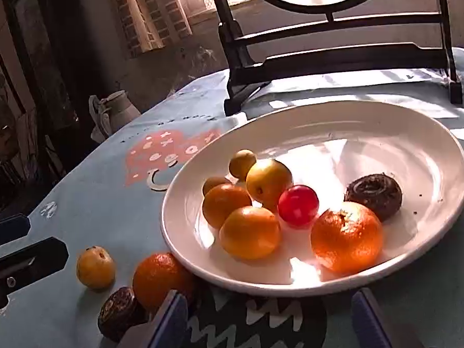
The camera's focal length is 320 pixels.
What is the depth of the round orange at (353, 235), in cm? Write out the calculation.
Physical size ≈ 4.3 cm
Opposite edges: (315, 255), (380, 222)
Size in the image = √((380 − 315)² + (255 − 222)²) = 73 px
Depth = focal length × physical size ÷ size in the image = 320 × 4.3 ÷ 73 = 18.8 cm
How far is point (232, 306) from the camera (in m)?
0.209
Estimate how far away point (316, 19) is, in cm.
94.9
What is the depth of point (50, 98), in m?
1.414
